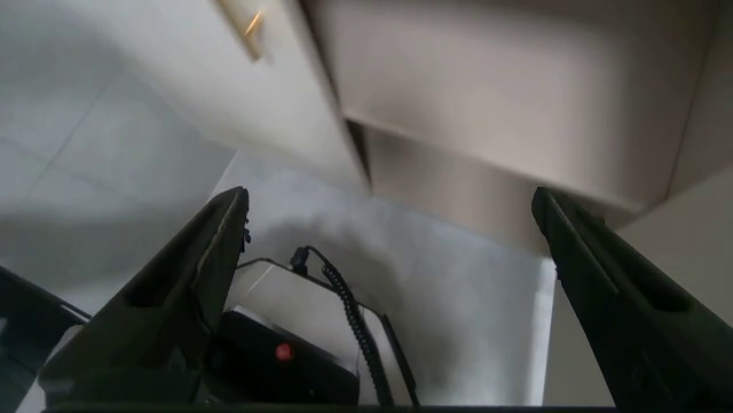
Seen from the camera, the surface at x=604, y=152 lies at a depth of 42.5 centimeters.
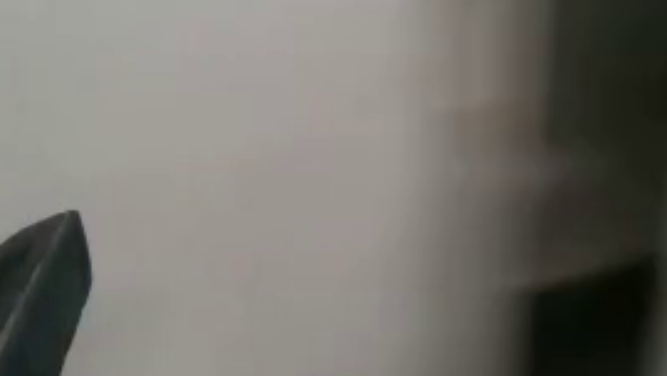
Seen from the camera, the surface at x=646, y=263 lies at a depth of 67.2 centimeters.
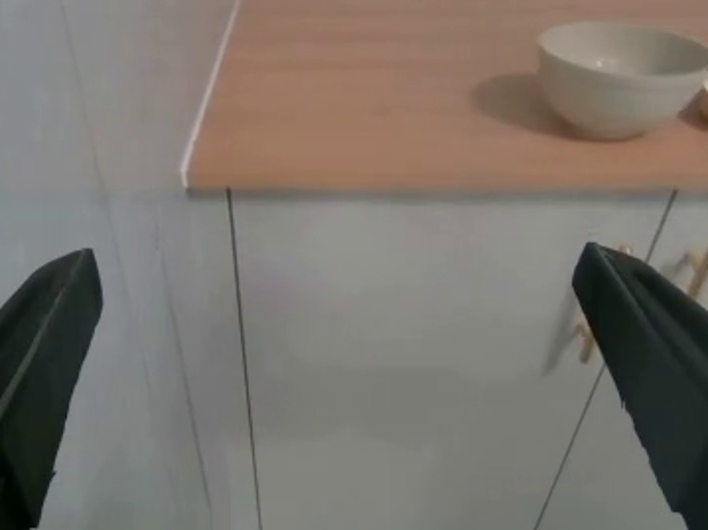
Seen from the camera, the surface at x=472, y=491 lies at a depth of 85.2 centimeters.
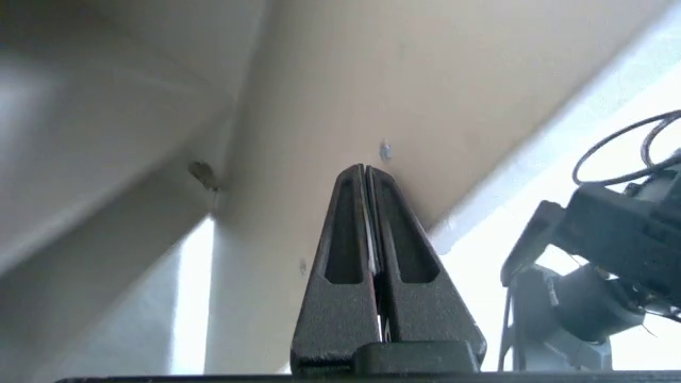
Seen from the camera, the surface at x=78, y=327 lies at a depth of 46.9 centimeters.
